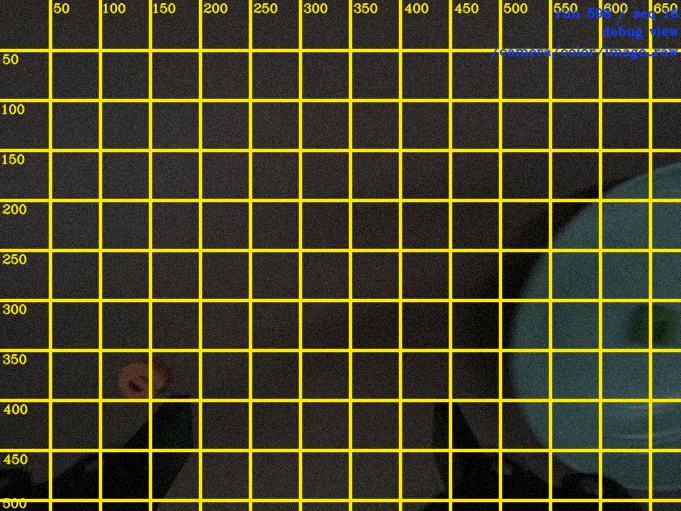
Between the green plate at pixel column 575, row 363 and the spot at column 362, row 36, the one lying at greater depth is the green plate at pixel column 575, row 363.
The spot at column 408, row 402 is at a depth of 0.260 meters.
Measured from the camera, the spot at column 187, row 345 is 0.250 meters away.
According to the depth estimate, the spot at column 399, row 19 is 0.217 meters from the camera.
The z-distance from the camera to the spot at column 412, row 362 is 0.255 meters.
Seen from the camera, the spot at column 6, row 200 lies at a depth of 0.231 meters.
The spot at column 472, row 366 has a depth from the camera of 0.256 meters.
